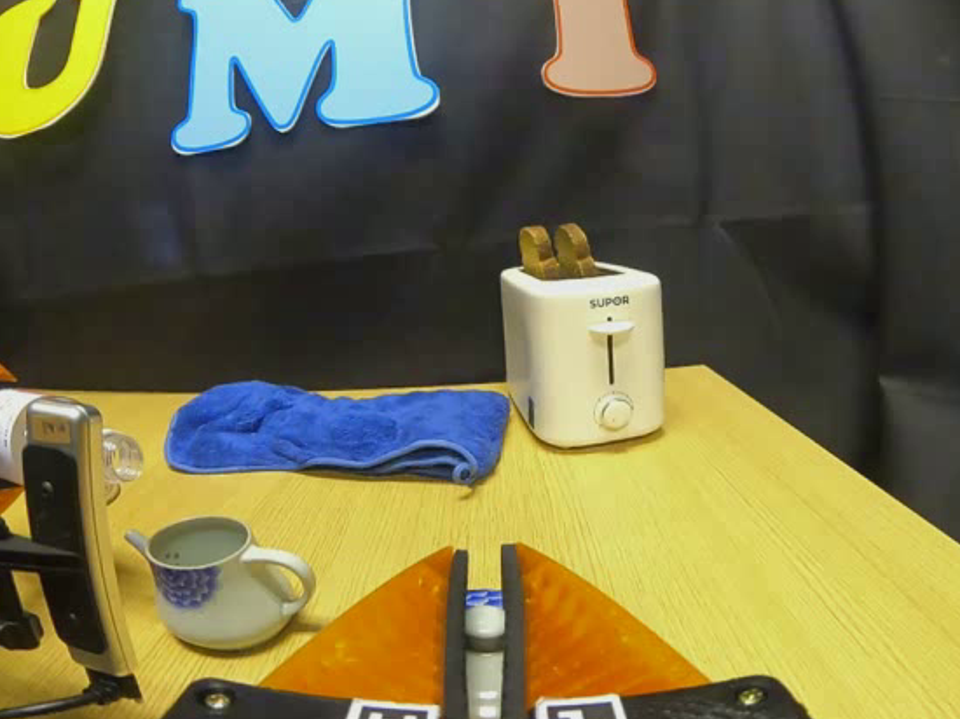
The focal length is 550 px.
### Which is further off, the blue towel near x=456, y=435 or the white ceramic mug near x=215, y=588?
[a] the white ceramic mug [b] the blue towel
b

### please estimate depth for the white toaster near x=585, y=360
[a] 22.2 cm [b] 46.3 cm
b

